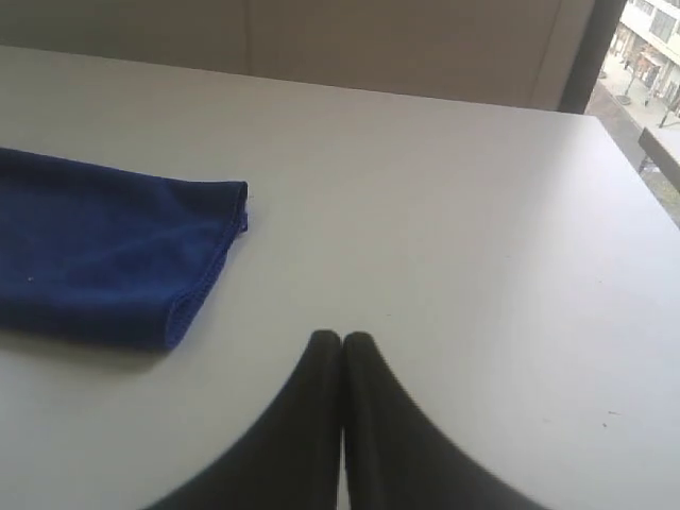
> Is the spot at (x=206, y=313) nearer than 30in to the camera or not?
Yes
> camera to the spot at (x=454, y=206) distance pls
About 489mm
